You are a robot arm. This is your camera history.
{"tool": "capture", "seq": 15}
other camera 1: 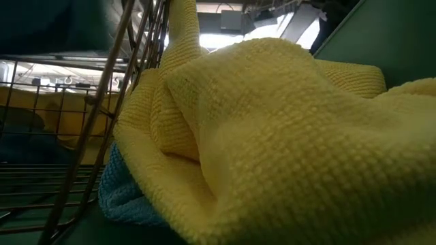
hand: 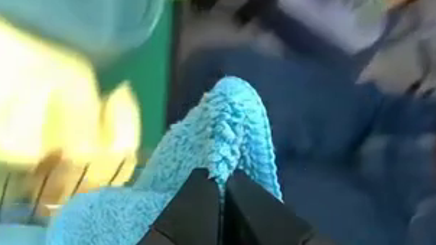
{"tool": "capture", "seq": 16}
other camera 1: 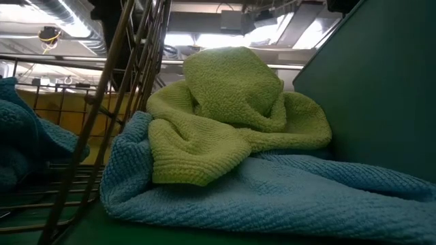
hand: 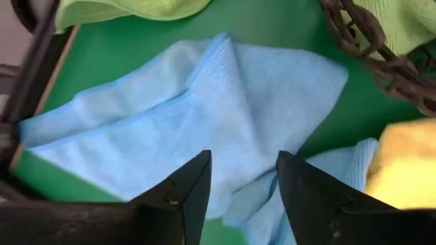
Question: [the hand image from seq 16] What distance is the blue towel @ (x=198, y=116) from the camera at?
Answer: 0.218 m

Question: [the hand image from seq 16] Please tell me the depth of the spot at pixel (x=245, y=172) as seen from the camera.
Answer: 0.211 m

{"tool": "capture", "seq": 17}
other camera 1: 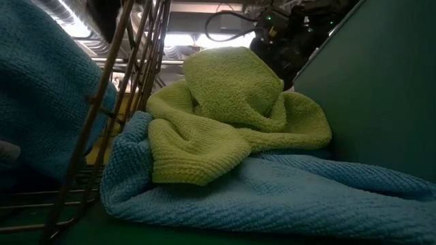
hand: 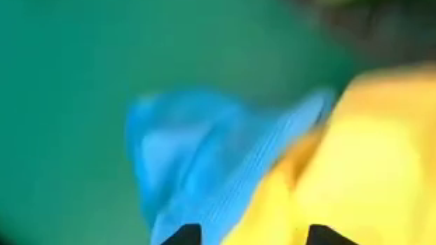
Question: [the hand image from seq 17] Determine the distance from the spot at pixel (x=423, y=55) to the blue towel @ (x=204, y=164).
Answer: 0.154 m

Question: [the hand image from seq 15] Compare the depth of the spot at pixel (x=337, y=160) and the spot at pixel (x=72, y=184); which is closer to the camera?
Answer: the spot at pixel (x=72, y=184)

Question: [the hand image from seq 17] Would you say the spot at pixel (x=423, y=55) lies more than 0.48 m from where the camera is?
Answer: no

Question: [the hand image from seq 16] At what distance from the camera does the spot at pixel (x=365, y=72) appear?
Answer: 0.202 m

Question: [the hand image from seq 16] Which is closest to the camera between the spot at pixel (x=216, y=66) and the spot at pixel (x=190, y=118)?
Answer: the spot at pixel (x=216, y=66)

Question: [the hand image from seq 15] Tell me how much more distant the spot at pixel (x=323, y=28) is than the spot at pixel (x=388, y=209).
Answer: 0.436 m

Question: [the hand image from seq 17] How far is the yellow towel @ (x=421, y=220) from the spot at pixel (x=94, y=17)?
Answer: 0.272 m

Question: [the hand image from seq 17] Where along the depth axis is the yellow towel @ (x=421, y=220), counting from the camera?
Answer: 0.275 m

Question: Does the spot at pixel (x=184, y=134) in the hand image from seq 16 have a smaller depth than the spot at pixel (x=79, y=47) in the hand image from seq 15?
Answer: yes

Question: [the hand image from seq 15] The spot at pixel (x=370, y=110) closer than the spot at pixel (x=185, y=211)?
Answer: no

